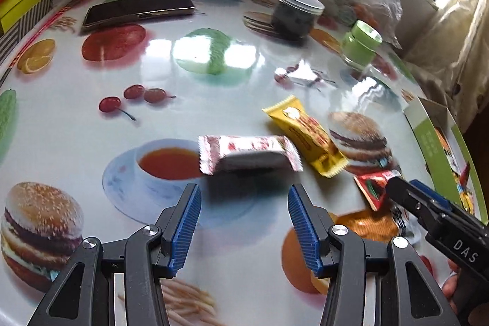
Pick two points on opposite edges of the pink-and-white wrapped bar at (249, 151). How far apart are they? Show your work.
Actual span ~ 2.3 cm
Opposite edges: (249, 136), (250, 169)
Span in the image = sqrt((250 - 249)**2 + (169 - 136)**2) = 33 px
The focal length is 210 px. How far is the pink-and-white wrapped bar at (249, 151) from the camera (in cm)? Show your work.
Depth = focal length * actual span / span in the image = 210 * 2.3 / 33 = 14.6 cm
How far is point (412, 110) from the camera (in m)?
0.246
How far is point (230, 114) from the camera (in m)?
0.182
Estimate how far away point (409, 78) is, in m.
0.360
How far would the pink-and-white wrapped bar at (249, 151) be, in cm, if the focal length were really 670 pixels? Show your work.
Depth = focal length * actual span / span in the image = 670 * 2.3 / 33 = 46.7 cm
